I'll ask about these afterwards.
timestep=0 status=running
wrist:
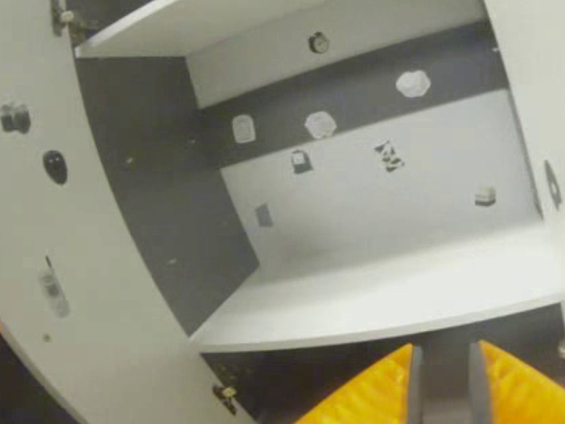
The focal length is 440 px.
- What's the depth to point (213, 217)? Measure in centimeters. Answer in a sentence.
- Point (213, 217) appears at a camera distance of 59.5 cm.
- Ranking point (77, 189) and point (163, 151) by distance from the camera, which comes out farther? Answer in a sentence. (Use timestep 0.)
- Seen from the camera, of point (77, 189) and point (163, 151) the further one is point (163, 151).
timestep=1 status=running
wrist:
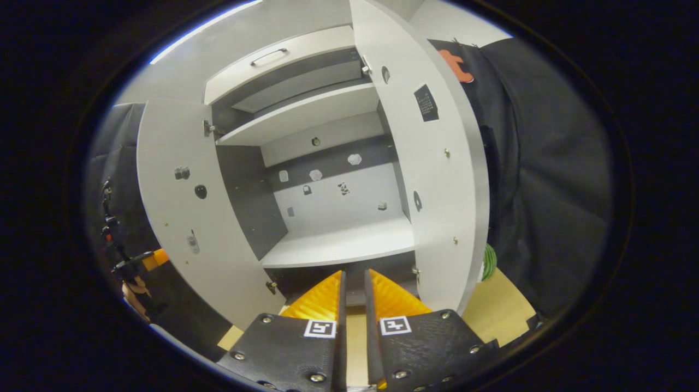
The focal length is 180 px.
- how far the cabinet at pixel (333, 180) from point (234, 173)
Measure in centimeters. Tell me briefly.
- Straight-line distance, the cabinet at pixel (333, 180) to point (234, 173): 30.0 cm.
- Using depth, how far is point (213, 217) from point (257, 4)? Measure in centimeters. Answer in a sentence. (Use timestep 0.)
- Going straight from point (213, 217) to point (257, 4) covers 31.4 cm.
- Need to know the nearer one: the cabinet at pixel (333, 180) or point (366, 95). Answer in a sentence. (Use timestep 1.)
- In the depth comparison of the cabinet at pixel (333, 180) and point (366, 95), the closer one is point (366, 95).
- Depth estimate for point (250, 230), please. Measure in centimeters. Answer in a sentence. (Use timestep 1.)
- Looking through the camera, point (250, 230) is about 41.2 cm away.
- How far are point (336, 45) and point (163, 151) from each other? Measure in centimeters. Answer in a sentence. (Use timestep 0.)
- Taking depth into account, point (336, 45) and point (163, 151) are 26.5 cm apart.
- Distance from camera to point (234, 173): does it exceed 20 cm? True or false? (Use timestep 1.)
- true
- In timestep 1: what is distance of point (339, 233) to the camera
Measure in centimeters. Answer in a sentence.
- From the lens, point (339, 233) is about 50.9 cm away.
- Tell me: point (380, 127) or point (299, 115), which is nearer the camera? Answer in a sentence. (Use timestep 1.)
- Of point (380, 127) and point (299, 115), the one in front from the camera's view is point (299, 115).
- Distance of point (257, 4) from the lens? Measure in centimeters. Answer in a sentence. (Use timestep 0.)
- The camera is separated from point (257, 4) by 43.2 cm.
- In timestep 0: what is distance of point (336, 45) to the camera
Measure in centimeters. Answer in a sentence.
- Along the camera's viewing axis, point (336, 45) is 50.6 cm out.
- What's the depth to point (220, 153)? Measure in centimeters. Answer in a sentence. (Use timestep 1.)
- Seen from the camera, point (220, 153) lies at a depth of 33.9 cm.
